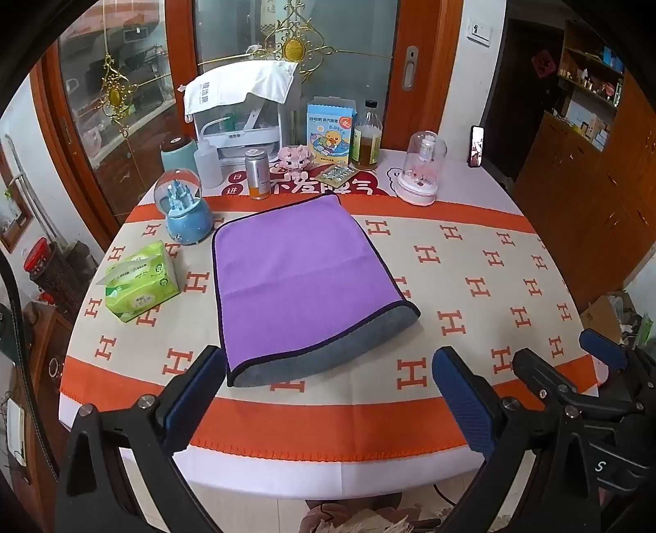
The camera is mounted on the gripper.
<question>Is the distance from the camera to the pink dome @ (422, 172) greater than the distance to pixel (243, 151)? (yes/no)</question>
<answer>No.</answer>
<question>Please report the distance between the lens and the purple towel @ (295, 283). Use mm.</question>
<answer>411 millimetres.</answer>
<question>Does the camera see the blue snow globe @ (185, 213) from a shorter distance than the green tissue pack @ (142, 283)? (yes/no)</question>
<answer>No.</answer>
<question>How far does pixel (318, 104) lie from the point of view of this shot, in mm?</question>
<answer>539 millimetres.</answer>
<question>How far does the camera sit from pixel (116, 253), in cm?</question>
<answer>44 centimetres.</answer>
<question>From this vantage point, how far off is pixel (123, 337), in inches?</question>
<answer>13 inches.</answer>
